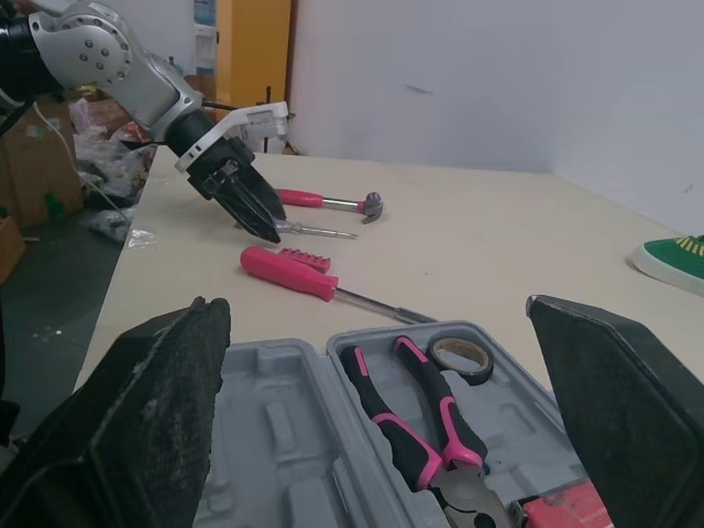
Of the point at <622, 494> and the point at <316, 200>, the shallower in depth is the point at <622, 494>.
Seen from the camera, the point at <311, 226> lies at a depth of 477 mm.
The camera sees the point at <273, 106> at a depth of 396 mm.
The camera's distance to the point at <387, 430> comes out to 217 mm.
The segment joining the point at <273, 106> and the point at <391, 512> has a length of 343 mm.
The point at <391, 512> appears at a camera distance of 180 mm.
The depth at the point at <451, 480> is 198 mm.
